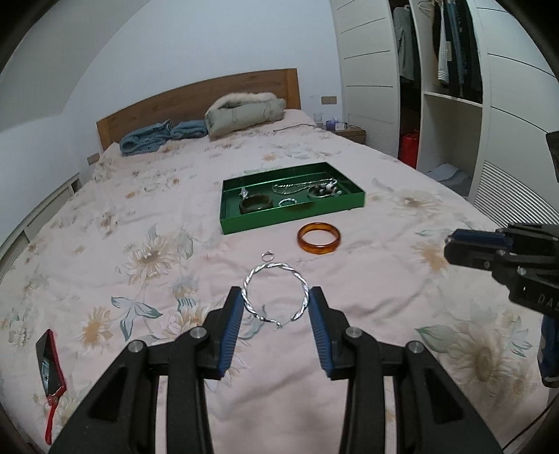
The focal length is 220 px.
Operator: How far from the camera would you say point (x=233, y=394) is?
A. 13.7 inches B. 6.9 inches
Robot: B. 6.9 inches
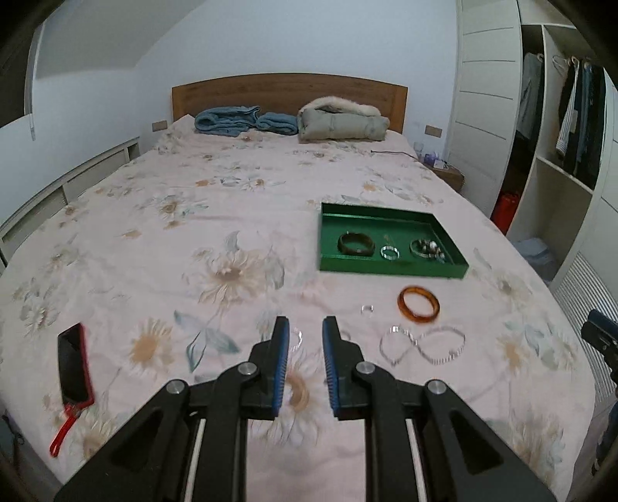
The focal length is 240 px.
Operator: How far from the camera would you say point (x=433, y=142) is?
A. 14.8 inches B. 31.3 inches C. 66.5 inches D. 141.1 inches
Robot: C. 66.5 inches
